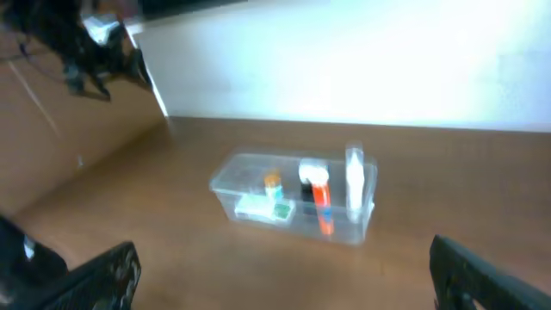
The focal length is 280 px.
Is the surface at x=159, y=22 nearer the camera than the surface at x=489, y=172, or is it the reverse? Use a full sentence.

Between the surface at x=489, y=172 and the surface at x=159, y=22, the nearer to the camera turns out to be the surface at x=489, y=172.

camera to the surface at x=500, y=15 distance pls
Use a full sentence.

Looking through the camera, the surface at x=500, y=15 is about 58.8 centimeters away.

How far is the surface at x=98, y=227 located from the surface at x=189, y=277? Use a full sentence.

A string stretched from the surface at x=98, y=227 to the surface at x=189, y=277 would measure 34.2 centimeters.

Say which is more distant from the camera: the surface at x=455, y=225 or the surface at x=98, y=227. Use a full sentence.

Of the surface at x=455, y=225 and the surface at x=98, y=227, the camera is farther from the surface at x=98, y=227.

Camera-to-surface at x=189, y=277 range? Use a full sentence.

In this image, the depth of the surface at x=189, y=277 is roughly 52.2 centimeters.

